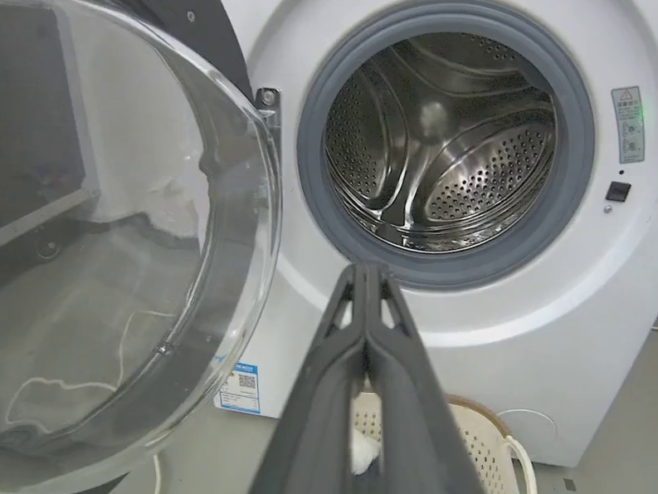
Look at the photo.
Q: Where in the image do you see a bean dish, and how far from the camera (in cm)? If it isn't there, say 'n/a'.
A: n/a
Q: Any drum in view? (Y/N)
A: Y.
